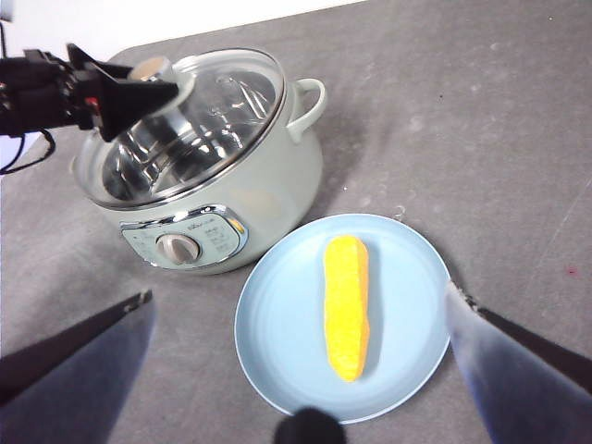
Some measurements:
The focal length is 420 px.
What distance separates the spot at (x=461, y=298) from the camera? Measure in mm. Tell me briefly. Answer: The distance from the camera to the spot at (x=461, y=298) is 124 mm.
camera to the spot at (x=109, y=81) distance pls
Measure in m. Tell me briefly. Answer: From where the picture was taken, the spot at (x=109, y=81) is about 0.348 m away.
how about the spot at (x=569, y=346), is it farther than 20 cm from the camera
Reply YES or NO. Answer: YES
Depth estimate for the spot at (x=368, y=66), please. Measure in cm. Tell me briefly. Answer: The spot at (x=368, y=66) appears at a camera distance of 63.1 cm.
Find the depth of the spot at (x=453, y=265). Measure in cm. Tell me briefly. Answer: The distance between the lens and the spot at (x=453, y=265) is 38.8 cm.
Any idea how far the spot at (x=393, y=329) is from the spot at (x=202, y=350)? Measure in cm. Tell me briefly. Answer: The distance of the spot at (x=393, y=329) from the spot at (x=202, y=350) is about 19.2 cm.
